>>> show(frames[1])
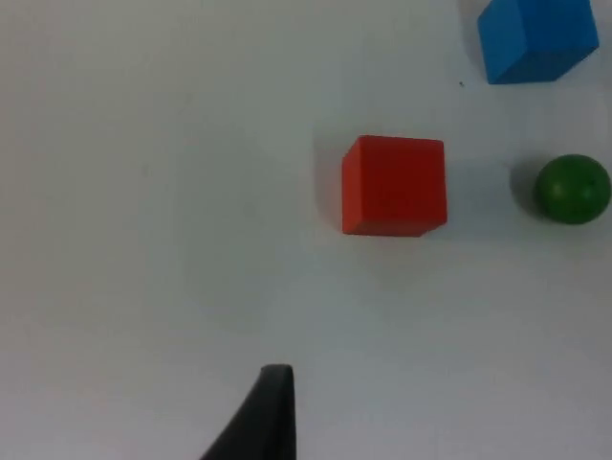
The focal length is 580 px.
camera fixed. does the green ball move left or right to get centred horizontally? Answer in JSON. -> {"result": "left"}
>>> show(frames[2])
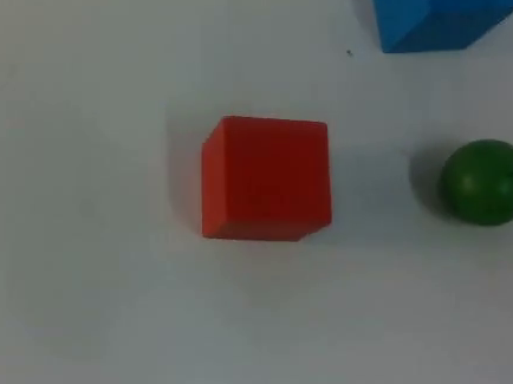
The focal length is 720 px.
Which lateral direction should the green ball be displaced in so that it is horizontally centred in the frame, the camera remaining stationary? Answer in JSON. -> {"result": "left"}
